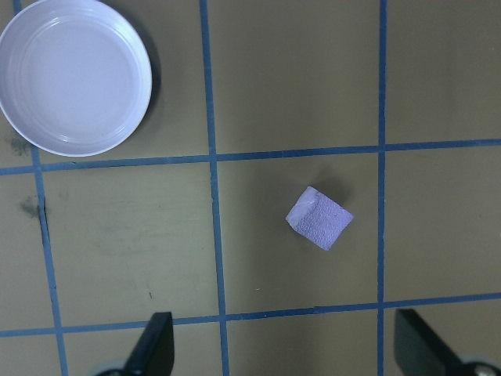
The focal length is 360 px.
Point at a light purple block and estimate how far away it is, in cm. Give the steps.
Pixel: (315, 217)
Endpoints: (296, 203), (340, 233)
Apparent span = √((340 - 296)² + (233 - 203)²) = 53 px
True span ≈ 7.3 cm
Distance from the camera = focal length × true span / apparent span = 360 × 7.3 / 53 = 49.6 cm
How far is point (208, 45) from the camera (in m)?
0.49
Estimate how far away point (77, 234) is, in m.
0.51
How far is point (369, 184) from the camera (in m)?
0.52
